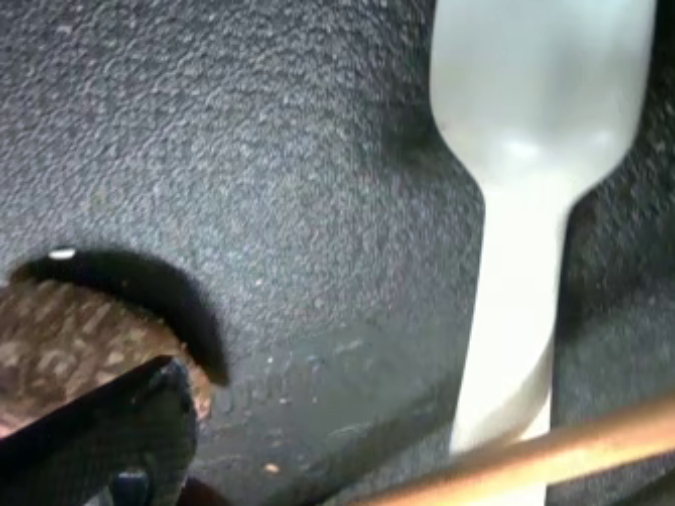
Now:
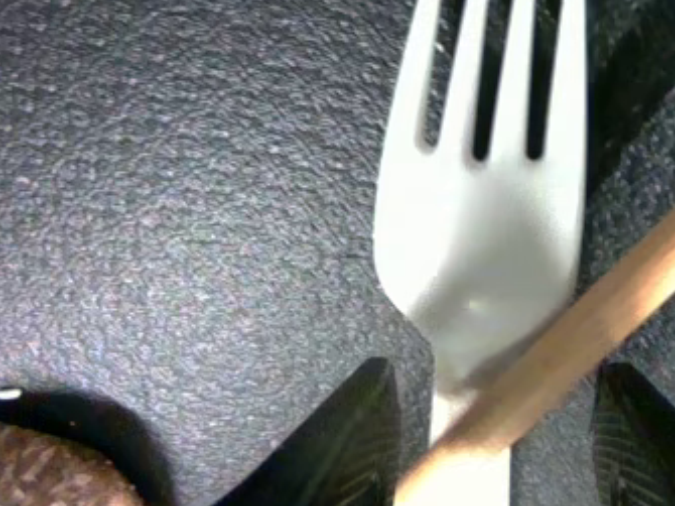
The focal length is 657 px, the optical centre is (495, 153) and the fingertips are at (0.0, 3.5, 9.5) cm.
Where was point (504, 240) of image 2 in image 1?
[569, 67]
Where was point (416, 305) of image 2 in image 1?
[463, 144]
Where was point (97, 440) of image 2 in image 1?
[149, 299]
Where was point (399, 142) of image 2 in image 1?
out of view
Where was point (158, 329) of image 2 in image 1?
[202, 186]
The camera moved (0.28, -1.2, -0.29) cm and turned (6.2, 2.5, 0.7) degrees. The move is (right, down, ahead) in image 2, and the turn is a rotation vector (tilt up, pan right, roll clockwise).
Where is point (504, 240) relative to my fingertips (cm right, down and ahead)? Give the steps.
Same point in image 1: (569, 67)
Lens distortion: small
With the camera's turn undone = (569, 67) rotated by (-6.2, -2.5, -0.7) degrees = (539, 138)
Disparity in y = 138 − 240 = -102 px
Pixels from centre = 138 − 153 = -15 px
Depth = (focal length × move down − pixels from centre × move ahead) ÷ disparity = (657 × (-1.2) − (-15) × (-0.29)) ÷ (-102) = (-788.4 − 4.35) ÷ (-102) = -792.75 ÷ (-102) = 7.8 cm
Right of the camera = (x − centre x) × depth ÷ focal length = (504 − 495) × 7.8 ÷ 657 = 0.1 cm
Down from the camera = (y − centre y) × depth ÷ focal length = (240 − 153) × 7.8 ÷ 657 = 1.0 cm
From the fingertips = (right, down, depth) − fingertips = (0.1, 1.0, 7.8) − (0.0, 3.5, 9.5) = (0.1, -2.5, -1.7) cm
Between the fingers? no
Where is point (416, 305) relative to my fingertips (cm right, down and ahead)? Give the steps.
Same point in image 1: (463, 144)
Lens distortion: small
With the camera's turn undone = (463, 144) rotated by (-6.2, -2.5, -0.7) degrees = (434, 216)
Disparity in y = 216 − 305 = -89 px
Pixels from centre = 216 − 153 = 63 px
Depth = (focal length × move down − pixels from centre × move ahead) ÷ disparity = (657 × (-1.2) − 63 × (-0.29)) ÷ (-89) = (-788.4 − (-18.27)) ÷ (-89) = -770.13 ÷ (-89) = 8.7 cm
Right of the camera = (x − centre x) × depth ÷ focal length = (416 − 495) × 8.7 ÷ 657 = -1.0 cm
Down from the camera = (y − centre y) × depth ÷ focal length = (305 − 153) × 8.7 ÷ 657 = 2.0 cm
From the fingertips = (right, down, depth) − fingertips = (-1.0, 2.0, 8.7) − (0.0, 3.5, 9.5) = (-1.0, -1.5, -0.8) cm
Between the fingers? maybe
